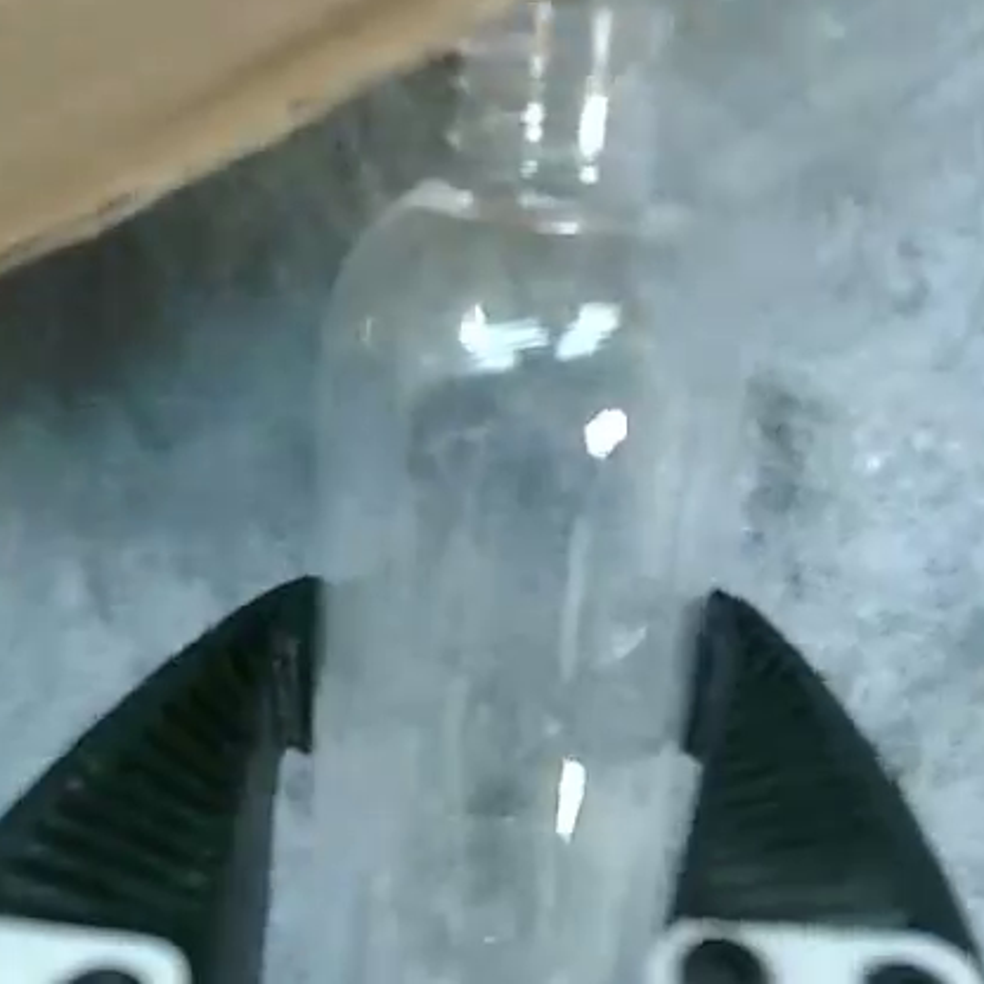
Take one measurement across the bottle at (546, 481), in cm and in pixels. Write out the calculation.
Actual size ≈ 4.8 cm
Edge pixels: (319, 479), (721, 484)
Size in pixels = √((721 - 319)² + (484 - 479)²) = 402 px
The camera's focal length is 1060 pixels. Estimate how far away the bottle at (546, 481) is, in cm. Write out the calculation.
Distance = focal length · actual size / size in pixels = 1060 · 4.8 / 402 = 12.7 cm
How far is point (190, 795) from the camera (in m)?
0.091
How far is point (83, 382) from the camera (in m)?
0.128
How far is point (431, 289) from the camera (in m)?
0.113
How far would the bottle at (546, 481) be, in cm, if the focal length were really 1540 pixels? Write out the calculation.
Distance = focal length · actual size / size in pixels = 1540 · 4.8 / 402 = 18.4 cm
